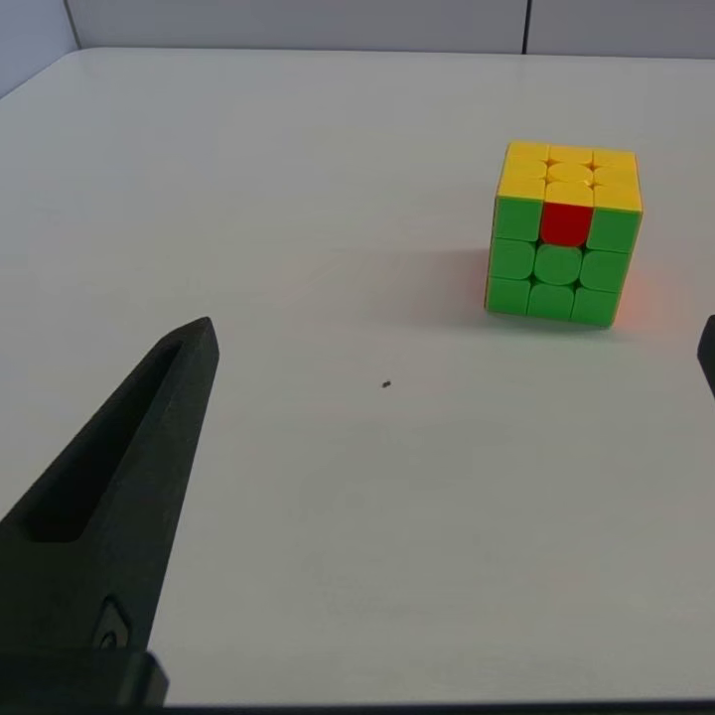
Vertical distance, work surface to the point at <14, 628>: 11 centimeters.
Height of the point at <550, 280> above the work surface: 2 centimeters.
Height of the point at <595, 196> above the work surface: 6 centimeters.
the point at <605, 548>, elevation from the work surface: 0 centimeters.
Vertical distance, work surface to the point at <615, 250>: 4 centimeters.
